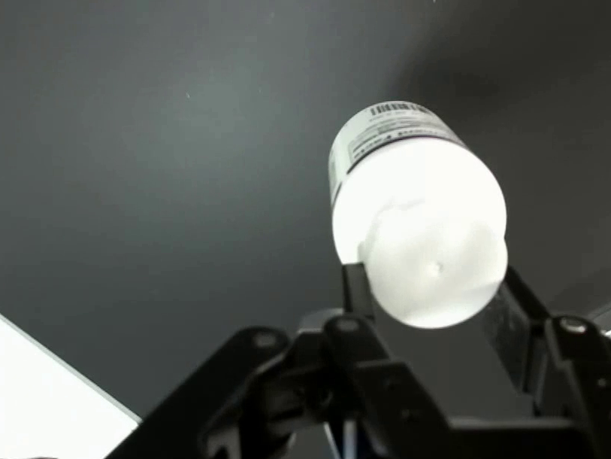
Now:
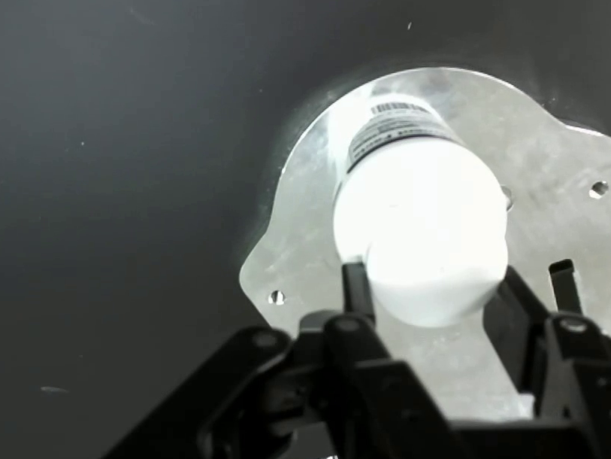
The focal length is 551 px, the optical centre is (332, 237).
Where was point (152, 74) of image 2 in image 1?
[457, 350]
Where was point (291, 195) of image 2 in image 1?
hidden
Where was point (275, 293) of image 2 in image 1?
hidden
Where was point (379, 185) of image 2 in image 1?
moved
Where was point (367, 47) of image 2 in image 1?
[592, 301]
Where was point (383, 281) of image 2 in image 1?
moved
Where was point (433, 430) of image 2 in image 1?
on the gripper
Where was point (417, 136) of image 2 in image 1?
moved
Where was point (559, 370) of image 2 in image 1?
on the gripper
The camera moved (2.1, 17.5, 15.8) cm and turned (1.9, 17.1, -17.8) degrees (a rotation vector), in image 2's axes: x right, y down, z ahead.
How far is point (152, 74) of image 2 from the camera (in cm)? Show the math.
Same point in image 1: (457, 350)
Lens distortion: small
With the camera's turn undone = (457, 350) rotated by (-1.9, -17.1, 17.8) degrees = (250, 375)
Shift in y = 375 - 74 = 301 px
Pixels from centre = 375 - 237 = 138 px
Depth = (focal length * move down - pixels from centre * move ahead) / shift = (551 * 17.5 - 138 * 15.8) / 301 = (9642.5 - 2180.4) / 301 = 7462.1 / 301 = 24.8 cm
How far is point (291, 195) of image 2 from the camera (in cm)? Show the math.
Same point in image 1: hidden, so can't triangulate
Depth ≈ 25.1 cm
